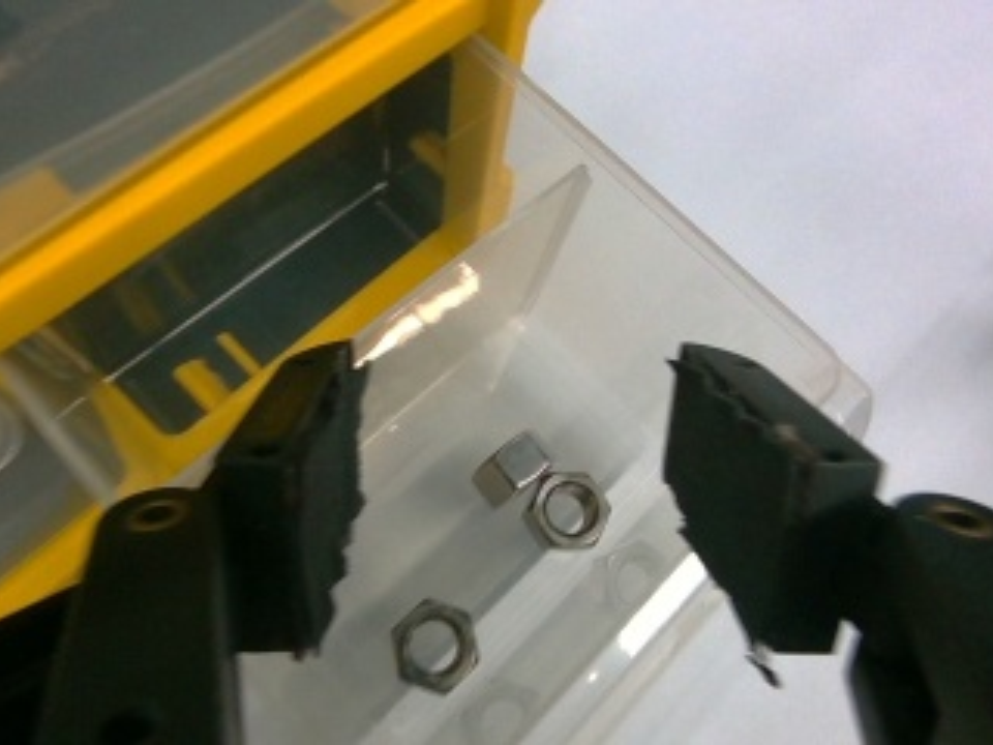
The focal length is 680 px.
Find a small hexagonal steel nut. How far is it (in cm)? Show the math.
Position in the image: (575, 488)
Edge pixels: (529, 510), (609, 510)
Apparent span = 609 − 529 = 80 px
Physical span ≈ 2.3 cm
Depth = focal length × physical span / apparent span = 680 × 2.3 / 80 = 19.5 cm
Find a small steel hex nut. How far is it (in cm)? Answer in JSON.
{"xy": [442, 678], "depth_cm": 16.6}
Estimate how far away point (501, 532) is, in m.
0.21
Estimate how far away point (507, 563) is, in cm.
20.9
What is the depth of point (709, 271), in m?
0.14
